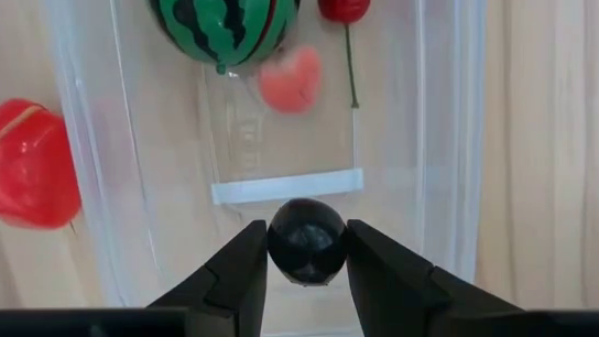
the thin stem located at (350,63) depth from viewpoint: 184 mm
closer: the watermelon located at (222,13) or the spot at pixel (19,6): the watermelon located at (222,13)
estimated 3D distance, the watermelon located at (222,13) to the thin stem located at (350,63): 80 mm
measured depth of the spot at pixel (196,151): 191 mm
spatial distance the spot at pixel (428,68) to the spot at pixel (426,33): 17 mm
